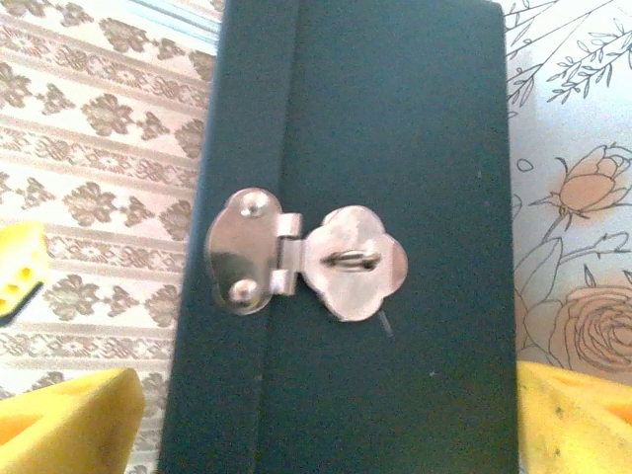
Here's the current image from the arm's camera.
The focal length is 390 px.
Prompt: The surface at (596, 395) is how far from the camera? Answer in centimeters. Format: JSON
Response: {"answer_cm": 7.2}

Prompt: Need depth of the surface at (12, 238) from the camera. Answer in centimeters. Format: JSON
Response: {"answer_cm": 22.6}

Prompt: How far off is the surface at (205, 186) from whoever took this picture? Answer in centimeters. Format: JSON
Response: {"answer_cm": 7.7}

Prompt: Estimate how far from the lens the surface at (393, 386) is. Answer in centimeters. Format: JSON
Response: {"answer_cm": 8.6}

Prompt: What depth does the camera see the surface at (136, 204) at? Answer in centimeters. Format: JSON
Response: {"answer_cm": 61.2}

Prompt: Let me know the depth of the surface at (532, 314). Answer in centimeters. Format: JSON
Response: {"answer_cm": 10.8}

